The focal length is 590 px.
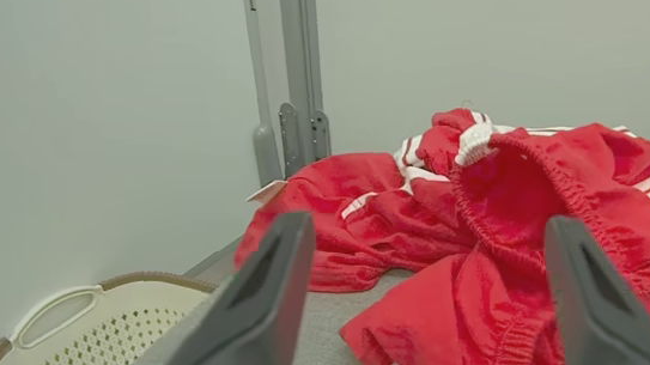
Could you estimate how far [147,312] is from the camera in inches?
28.27

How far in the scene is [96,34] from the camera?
25.84 inches

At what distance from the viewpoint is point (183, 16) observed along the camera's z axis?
74.3 cm

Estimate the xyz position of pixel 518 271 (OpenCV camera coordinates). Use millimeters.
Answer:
(94, 43, 273)

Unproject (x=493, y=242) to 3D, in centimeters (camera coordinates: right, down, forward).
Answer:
(8.5, 3.0, 28.3)

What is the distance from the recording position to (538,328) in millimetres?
229

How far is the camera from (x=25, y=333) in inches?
25.42

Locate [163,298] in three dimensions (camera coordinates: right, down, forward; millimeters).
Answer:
(-186, 137, 711)

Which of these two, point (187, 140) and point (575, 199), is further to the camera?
point (187, 140)

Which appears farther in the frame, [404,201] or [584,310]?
[404,201]

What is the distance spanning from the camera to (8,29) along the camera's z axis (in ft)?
1.922

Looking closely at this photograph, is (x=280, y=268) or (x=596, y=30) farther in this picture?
(x=596, y=30)

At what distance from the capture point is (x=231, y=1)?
2.638ft

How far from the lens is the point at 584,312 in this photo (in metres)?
0.082

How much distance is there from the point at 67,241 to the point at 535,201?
0.548 m

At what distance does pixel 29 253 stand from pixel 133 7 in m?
0.287

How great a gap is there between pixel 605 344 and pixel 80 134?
660 millimetres

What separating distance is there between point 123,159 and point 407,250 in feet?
1.547

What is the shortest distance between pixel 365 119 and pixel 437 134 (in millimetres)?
458

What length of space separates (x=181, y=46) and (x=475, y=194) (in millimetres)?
548

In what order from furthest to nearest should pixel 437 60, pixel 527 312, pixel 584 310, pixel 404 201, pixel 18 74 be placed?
1. pixel 437 60
2. pixel 18 74
3. pixel 404 201
4. pixel 527 312
5. pixel 584 310

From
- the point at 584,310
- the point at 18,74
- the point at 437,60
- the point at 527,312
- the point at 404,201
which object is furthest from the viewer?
the point at 437,60

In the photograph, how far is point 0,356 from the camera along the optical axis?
61.1cm
